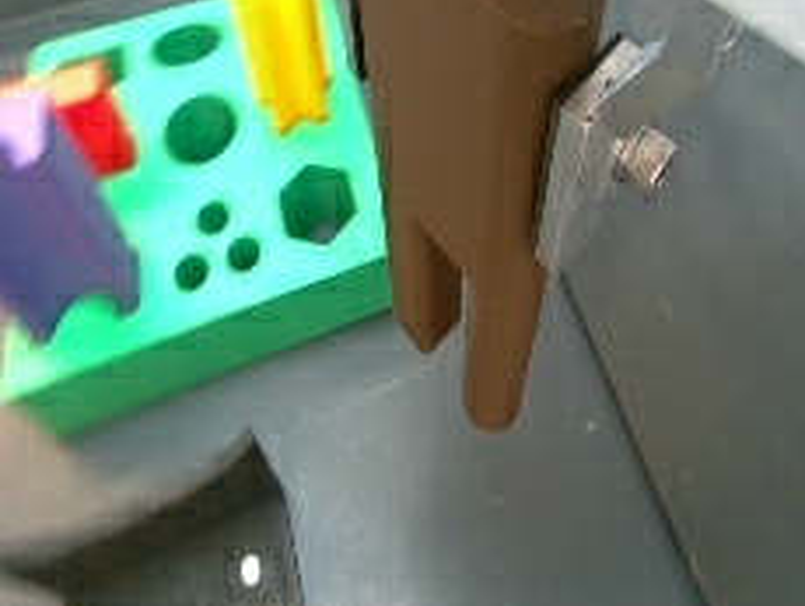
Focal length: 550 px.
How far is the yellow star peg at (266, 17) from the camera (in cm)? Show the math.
Real size ≈ 4.8 cm
Edges: (237, 21), (317, 12)
Size in pixels = √((317 − 237)² + (21 − 12)²) = 81 px
Depth = focal length × real size ÷ size in pixels = 550 × 4.8 ÷ 81 = 32.6 cm
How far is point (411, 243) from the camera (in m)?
0.18
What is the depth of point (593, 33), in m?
0.10
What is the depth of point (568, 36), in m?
0.10
